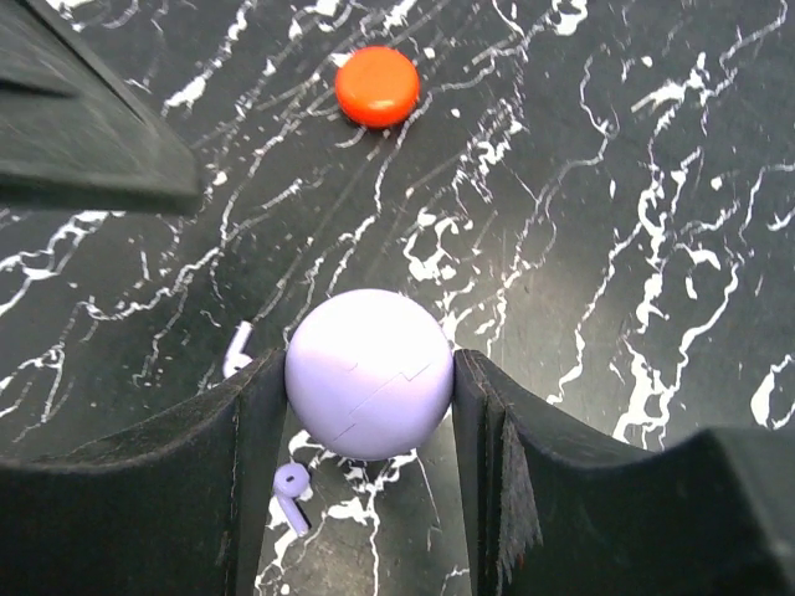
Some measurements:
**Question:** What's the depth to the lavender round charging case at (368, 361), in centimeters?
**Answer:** 13.2 cm.

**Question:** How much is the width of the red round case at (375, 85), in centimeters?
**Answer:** The red round case at (375, 85): about 5.0 cm.

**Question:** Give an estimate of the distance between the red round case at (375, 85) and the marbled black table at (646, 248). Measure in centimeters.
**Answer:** The distance is about 17.8 cm.

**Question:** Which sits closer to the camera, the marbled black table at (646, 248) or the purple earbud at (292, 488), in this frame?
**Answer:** The purple earbud sits closer.

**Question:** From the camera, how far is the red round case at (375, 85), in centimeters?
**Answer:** I'd say 28.0 cm.

